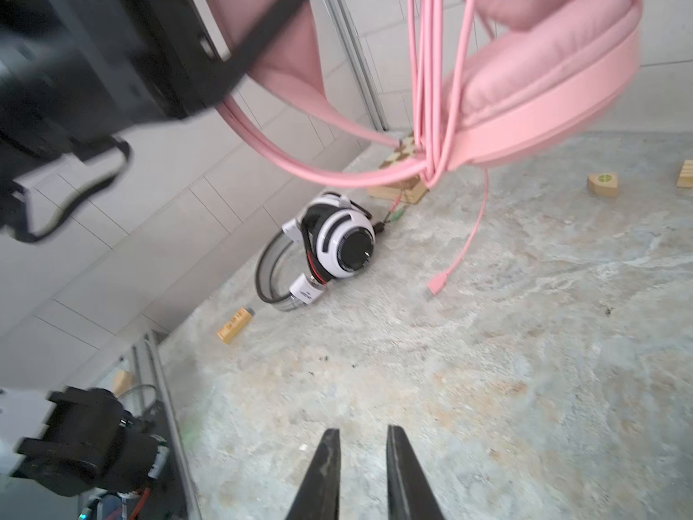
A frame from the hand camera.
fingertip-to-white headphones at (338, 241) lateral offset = Left: 3.0 cm.
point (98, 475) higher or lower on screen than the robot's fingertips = Lower.
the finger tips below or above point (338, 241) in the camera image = Below.
